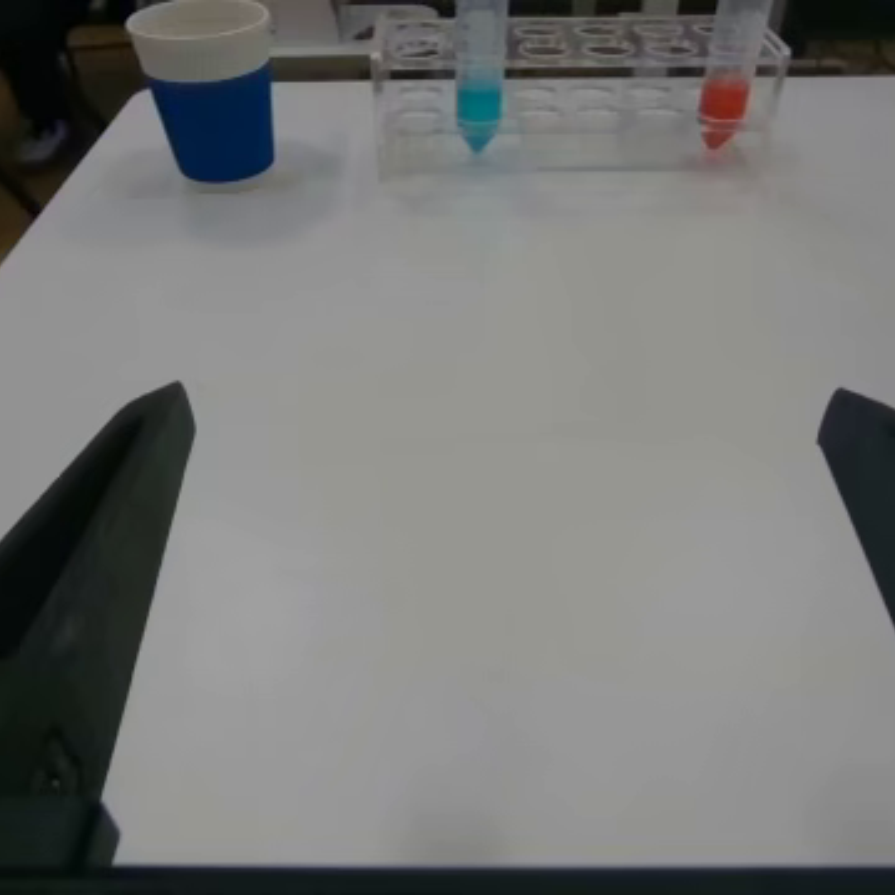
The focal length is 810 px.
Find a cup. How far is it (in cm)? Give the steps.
Pixel: (217, 147)
Opposite edges: (152, 93), (269, 89)
Apparent span = sqrt((269 - 152)^2 + (93 - 89)^2) = 117 px
True span: about 6.4 cm
Depth = focal length * true span / apparent span = 810 * 6.4 / 117 = 44.3 cm
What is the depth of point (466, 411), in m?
0.334
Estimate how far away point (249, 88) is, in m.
0.445
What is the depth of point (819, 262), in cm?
42.0
